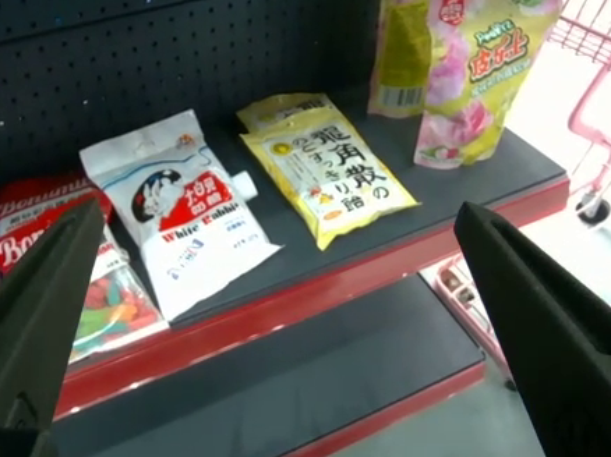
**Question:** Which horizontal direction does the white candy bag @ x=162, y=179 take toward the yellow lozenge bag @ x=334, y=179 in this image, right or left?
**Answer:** Right

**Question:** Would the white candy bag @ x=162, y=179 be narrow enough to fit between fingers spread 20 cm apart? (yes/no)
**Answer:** Yes

